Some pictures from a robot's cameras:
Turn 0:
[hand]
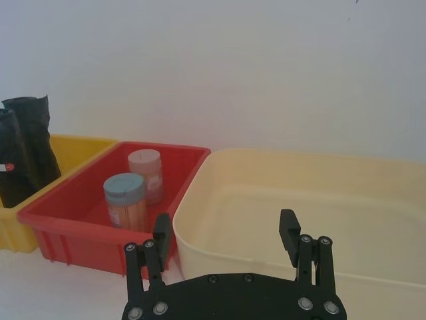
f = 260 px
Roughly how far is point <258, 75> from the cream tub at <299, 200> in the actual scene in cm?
22.5 cm
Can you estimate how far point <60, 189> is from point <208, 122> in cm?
28.5 cm
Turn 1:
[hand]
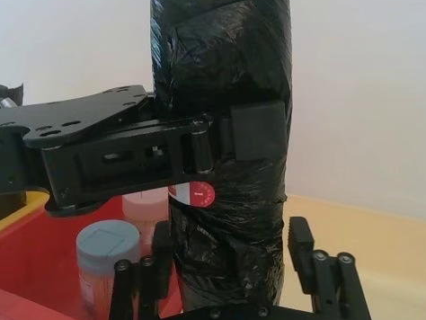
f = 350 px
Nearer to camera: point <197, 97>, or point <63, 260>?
point <197, 97>
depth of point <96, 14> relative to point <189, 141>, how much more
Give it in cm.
37.3 cm
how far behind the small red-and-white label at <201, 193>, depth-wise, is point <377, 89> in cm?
26.1 cm
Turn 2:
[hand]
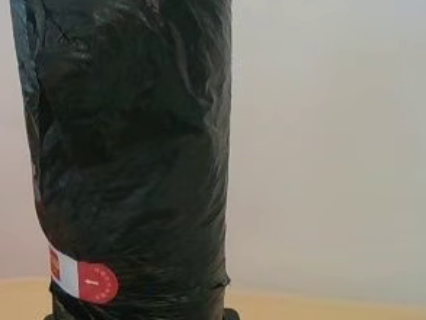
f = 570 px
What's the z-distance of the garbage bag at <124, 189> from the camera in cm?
11.8 cm
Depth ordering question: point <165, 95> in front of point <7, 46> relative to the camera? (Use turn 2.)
yes
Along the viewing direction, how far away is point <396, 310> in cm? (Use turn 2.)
39.3 cm
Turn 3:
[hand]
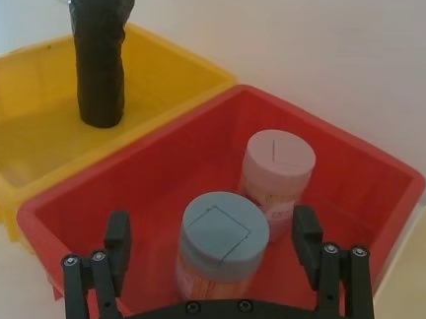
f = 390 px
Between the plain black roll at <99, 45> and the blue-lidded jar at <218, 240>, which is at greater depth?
the plain black roll
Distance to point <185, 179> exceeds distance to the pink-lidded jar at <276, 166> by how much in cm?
8.5 cm
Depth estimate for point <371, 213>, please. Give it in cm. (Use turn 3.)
33.9 cm
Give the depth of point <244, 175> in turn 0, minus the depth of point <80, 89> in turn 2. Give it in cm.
34.9 cm
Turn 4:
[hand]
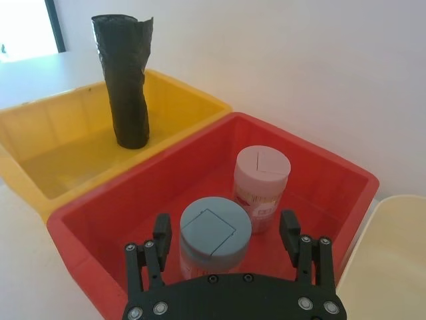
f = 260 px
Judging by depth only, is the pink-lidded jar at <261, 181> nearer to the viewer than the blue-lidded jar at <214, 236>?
no
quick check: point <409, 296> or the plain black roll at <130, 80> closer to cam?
point <409, 296>
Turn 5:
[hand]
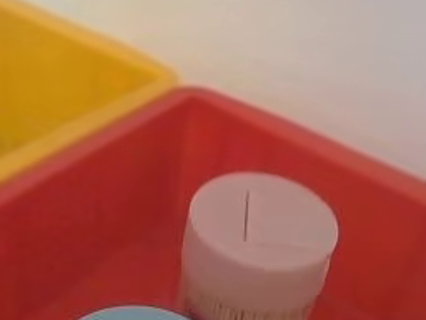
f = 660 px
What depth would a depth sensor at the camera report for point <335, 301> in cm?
29.5 cm
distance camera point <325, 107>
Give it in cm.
36.6 cm
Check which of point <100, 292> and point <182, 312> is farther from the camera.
point <100, 292>
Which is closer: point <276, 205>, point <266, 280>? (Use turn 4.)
point <266, 280>
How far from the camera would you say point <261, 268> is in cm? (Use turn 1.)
14.1 cm
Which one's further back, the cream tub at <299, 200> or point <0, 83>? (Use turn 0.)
point <0, 83>
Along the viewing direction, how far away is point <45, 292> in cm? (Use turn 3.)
25.9 cm
